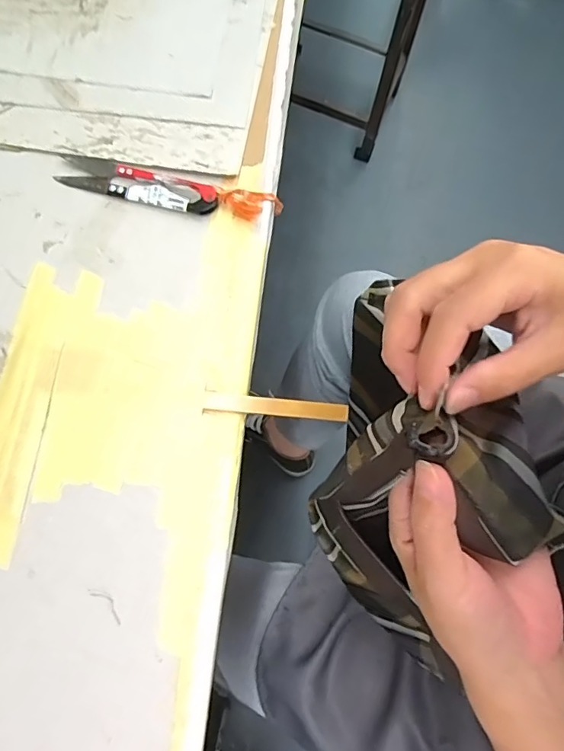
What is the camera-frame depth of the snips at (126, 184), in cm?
32.5
